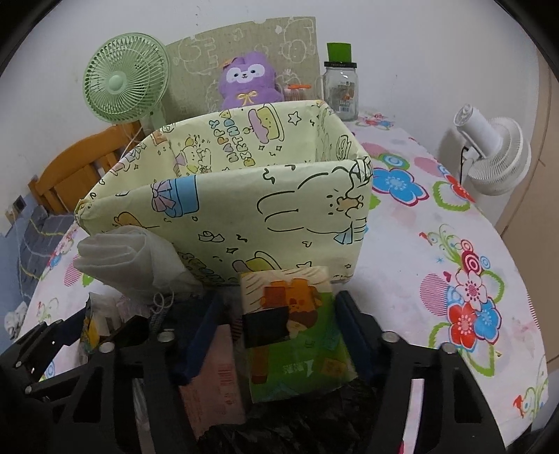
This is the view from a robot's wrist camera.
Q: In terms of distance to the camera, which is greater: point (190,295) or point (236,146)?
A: Point (236,146).
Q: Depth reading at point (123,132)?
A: Roughly 19.0 inches.
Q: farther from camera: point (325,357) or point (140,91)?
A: Point (140,91).
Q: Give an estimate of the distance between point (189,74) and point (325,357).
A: Roughly 26.2 inches.
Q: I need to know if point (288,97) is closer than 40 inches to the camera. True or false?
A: True.
